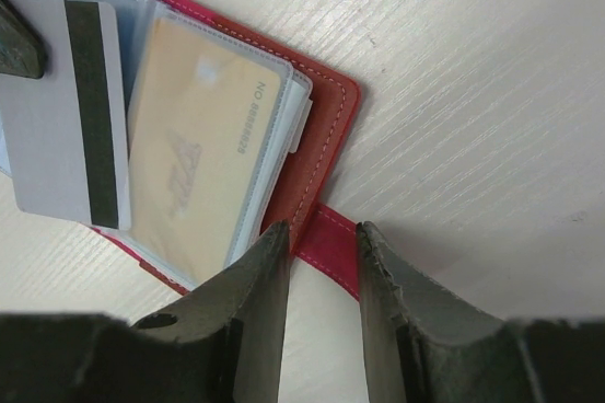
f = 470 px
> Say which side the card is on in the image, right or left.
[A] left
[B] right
A
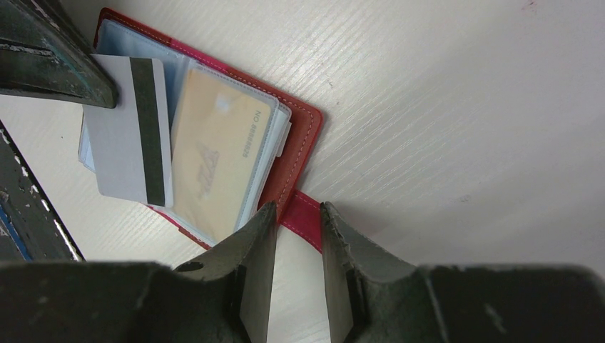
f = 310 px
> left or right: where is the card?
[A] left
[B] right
A
